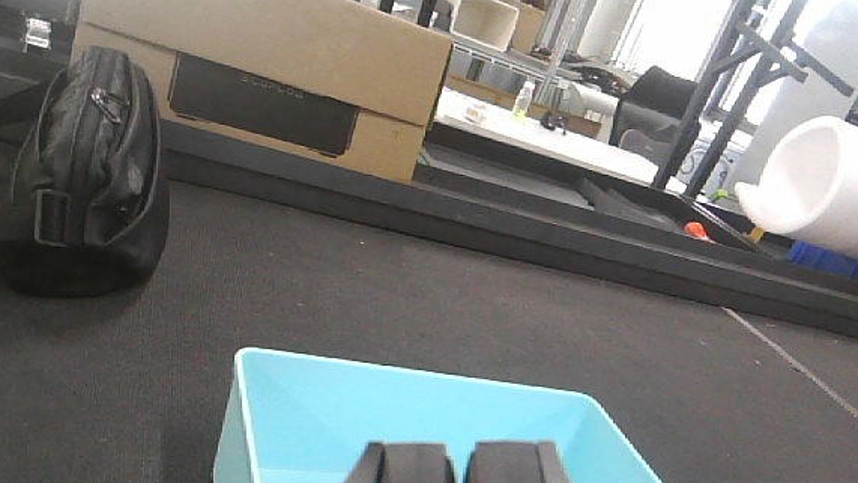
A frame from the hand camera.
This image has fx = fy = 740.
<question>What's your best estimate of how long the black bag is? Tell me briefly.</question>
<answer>I'd say 24.6 cm.</answer>
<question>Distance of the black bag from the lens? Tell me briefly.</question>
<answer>It's roughly 65.2 cm from the lens.</answer>
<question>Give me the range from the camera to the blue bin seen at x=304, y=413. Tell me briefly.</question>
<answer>About 56.3 cm.</answer>
